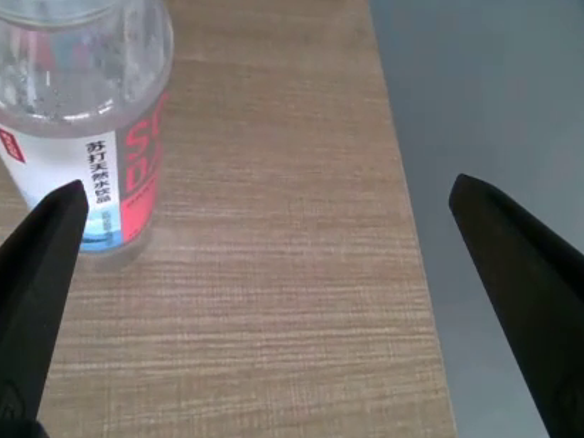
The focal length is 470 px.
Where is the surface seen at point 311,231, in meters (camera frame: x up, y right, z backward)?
(-0.007, 0.011, -0.294)

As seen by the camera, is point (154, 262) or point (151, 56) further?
point (154, 262)

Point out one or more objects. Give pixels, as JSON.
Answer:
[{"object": "water bottle", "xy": [61, 91]}]

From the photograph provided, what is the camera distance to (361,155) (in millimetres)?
326

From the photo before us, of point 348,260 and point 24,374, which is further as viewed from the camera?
point 348,260

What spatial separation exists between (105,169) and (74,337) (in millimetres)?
132

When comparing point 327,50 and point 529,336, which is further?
point 327,50

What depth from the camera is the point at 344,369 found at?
27.0 centimetres

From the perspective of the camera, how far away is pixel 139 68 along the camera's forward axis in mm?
121

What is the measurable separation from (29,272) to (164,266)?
0.179 meters

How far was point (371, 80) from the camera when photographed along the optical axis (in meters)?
0.353

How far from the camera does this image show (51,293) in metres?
0.089

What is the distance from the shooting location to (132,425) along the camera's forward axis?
22.3 centimetres

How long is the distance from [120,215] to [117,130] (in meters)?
0.058

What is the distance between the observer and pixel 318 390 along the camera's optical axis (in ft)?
0.857

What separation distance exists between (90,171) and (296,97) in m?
0.213

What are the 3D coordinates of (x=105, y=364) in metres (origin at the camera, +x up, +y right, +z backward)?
(-0.077, -0.098, -0.230)

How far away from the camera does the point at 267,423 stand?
0.246 m
